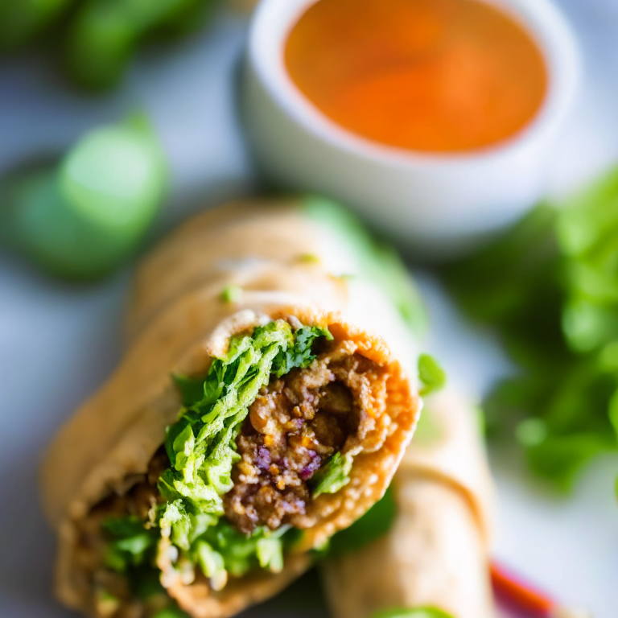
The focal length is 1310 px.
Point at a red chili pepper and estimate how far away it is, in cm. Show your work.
Position in the image: (520, 594)
Edge pixels: (490, 572), (551, 615)
Size in the image = √((551 − 490)² + (615 − 572)²) = 75 px
Actual size ≈ 1.6 cm
Depth = focal length × actual size / size in the image = 1310 × 1.6 / 75 = 27.9 cm
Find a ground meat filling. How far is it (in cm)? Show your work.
Position in the image: (301, 436)
Edge pixels: (235, 525), (360, 356)
Size in the image = √((360 − 235)² + (525 − 356)²) = 210 px
Actual size ≈ 3.6 cm
Depth = focal length × actual size / size in the image = 1310 × 3.6 / 210 = 22.5 cm
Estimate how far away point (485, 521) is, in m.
0.268
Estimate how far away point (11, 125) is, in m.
0.326
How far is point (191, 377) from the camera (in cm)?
23.2
